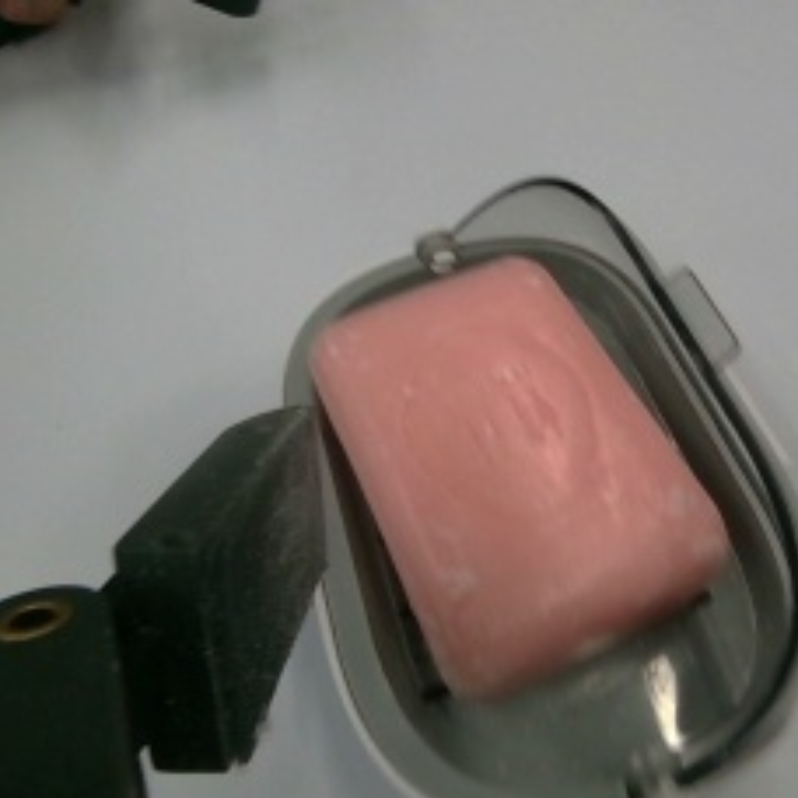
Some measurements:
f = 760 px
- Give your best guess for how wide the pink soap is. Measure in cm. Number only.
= 5.2
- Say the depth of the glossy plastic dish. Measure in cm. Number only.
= 13.6
